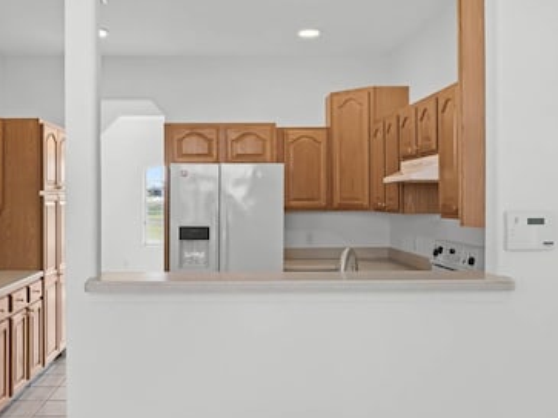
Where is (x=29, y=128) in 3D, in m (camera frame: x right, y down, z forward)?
(-1.86, -0.60, 4.42)

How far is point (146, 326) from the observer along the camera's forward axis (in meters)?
2.01

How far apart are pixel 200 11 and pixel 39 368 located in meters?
2.82

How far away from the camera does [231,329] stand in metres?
2.04

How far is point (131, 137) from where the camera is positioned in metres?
5.86

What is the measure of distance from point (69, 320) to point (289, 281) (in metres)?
0.74

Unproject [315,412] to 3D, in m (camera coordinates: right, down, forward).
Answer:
(0.12, 0.68, 2.07)

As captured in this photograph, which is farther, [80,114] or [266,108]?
[266,108]

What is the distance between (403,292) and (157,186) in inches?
163

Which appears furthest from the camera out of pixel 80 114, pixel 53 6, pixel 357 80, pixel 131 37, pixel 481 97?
pixel 357 80

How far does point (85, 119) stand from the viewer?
6.49 ft

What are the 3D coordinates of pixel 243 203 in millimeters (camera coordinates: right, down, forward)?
(-280, -43, 4753)

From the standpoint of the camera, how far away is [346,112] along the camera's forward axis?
200 inches

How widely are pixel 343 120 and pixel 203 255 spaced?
1.61 metres

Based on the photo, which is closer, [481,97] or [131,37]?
[481,97]

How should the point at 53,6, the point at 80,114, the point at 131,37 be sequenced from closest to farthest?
the point at 80,114
the point at 53,6
the point at 131,37

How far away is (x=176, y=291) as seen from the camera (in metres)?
2.02

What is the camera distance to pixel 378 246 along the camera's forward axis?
5736 millimetres

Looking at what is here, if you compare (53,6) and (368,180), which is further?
(368,180)

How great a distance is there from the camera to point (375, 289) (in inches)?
82.2

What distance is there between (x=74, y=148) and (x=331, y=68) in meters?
3.92

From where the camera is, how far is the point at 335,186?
522 cm

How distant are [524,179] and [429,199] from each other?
196 centimetres
